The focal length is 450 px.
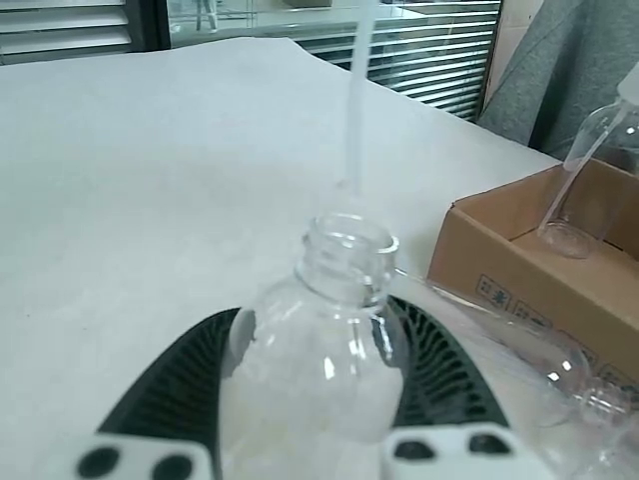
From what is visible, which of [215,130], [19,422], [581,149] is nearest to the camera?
[19,422]

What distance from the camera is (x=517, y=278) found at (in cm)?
24.0

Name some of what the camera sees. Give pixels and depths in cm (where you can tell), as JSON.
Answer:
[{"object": "clear round-shouldered plastic bottle", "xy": [334, 301]}, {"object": "thin white dip tube", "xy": [358, 100], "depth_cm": 55.1}]

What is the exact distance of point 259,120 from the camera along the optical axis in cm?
47.8

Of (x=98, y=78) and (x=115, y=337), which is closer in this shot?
(x=115, y=337)

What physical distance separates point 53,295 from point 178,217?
10.1cm

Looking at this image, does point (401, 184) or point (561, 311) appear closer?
point (561, 311)

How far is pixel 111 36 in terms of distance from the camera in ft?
2.320

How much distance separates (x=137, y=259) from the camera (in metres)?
0.288

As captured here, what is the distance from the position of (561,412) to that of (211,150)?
0.340 meters

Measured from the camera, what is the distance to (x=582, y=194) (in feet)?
1.082

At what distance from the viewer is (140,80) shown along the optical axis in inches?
20.90

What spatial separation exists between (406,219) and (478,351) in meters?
0.141

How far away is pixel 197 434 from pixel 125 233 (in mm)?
253

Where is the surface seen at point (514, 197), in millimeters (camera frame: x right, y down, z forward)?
(130, -30, 316)

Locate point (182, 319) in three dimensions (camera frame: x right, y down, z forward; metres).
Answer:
(-0.082, 0.044, 0.252)

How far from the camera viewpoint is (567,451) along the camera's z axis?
20.4 centimetres

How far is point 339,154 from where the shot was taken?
0.437 meters
